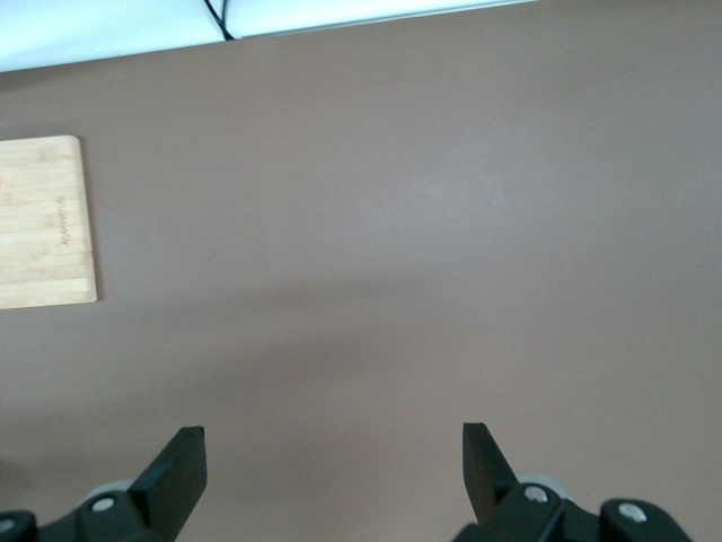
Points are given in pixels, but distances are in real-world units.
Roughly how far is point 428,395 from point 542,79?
46.6cm

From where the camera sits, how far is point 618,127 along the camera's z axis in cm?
58.7

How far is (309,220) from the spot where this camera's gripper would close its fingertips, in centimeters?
47.7

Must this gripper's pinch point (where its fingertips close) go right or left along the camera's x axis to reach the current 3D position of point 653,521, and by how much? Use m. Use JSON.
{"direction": "right", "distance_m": 0.072}

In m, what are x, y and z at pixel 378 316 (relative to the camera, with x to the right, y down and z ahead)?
(0.021, 0.063, 0.624)

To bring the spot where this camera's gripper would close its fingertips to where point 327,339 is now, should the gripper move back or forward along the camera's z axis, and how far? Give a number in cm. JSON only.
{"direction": "forward", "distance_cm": 46.6}

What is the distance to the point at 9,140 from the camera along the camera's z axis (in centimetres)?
61.4

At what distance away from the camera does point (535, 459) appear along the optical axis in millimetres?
629

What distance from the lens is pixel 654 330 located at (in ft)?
1.99

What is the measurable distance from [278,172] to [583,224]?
0.43 meters

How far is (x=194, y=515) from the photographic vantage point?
0.66 meters

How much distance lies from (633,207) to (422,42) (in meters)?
0.37

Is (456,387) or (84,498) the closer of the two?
(456,387)

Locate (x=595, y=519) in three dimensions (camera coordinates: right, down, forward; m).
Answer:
(0.054, 0.058, 0.101)

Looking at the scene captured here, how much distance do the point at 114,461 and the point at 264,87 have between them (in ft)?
1.97

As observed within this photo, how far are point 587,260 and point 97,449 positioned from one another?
0.77 m

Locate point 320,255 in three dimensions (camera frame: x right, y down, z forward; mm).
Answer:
(-61, -24, 620)

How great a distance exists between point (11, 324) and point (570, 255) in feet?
2.70

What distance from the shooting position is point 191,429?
14.6cm

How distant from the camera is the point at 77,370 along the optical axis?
2.135 ft

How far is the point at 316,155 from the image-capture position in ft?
2.00

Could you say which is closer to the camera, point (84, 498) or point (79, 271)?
point (79, 271)

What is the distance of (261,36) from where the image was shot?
601mm

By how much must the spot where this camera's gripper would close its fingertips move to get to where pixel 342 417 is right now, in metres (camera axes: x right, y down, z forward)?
(-0.021, 0.151, 0.474)
